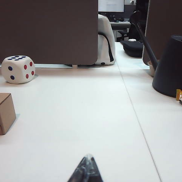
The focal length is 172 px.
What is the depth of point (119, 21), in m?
3.641
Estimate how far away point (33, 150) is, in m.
0.323
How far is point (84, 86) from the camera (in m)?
0.590
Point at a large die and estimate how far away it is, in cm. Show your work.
Position in the image: (17, 69)
Edges: (18, 55), (18, 84)
Size in the image = 84 - 55 = 29 px
Physical size ≈ 10.3 cm
Distance from the camera = focal length * physical size / size in the image = 172 * 10.3 / 29 = 61.1 cm
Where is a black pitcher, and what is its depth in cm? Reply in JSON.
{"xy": [180, 66], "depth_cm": 50.8}
